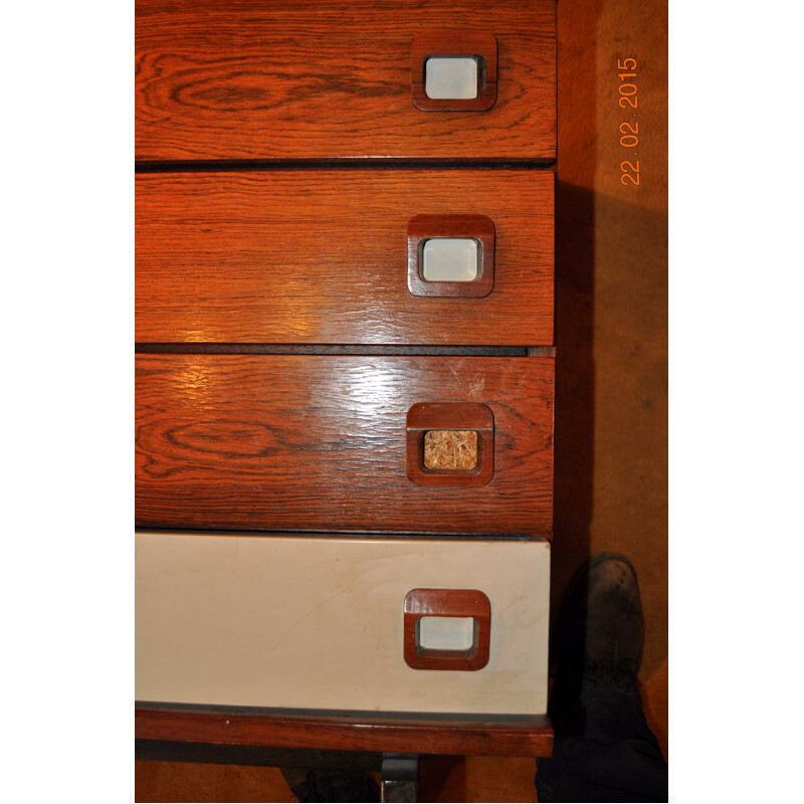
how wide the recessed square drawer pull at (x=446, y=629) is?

approx. 81 millimetres

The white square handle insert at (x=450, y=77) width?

approx. 48 millimetres

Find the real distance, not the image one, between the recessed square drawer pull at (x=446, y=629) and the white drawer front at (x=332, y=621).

approx. 109 millimetres

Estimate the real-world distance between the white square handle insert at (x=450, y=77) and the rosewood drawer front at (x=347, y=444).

approx. 353 millimetres

